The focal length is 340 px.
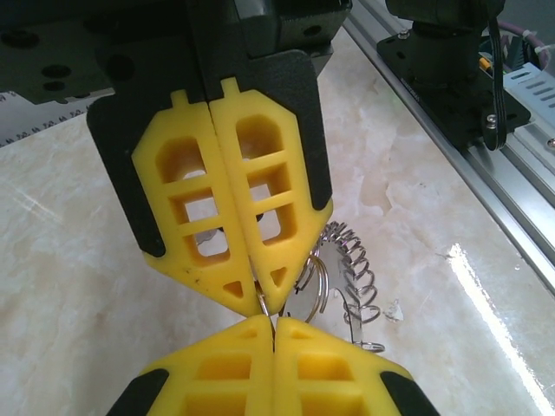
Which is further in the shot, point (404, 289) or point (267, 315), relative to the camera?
point (404, 289)

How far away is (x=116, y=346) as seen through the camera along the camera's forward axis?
0.303m

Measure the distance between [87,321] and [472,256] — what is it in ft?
1.139

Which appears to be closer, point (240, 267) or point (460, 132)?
point (240, 267)

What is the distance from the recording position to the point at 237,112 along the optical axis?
7.9cm

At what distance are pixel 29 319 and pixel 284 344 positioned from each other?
385mm

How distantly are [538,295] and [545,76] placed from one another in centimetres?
23.3

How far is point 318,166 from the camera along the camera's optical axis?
87mm

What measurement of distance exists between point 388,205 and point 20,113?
680 mm

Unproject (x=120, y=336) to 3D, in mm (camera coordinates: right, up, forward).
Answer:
(-138, -114, 308)

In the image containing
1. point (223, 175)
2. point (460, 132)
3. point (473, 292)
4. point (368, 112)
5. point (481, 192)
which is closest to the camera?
point (223, 175)

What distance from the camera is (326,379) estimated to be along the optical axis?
73 millimetres

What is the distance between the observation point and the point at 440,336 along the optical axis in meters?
0.235

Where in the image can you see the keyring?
[323, 281]

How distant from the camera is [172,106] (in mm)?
76

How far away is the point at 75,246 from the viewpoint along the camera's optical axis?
1.284ft

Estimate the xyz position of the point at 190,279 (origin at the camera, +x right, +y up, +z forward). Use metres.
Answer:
(-0.021, -0.018, 0.089)

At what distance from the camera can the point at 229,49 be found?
0.074m
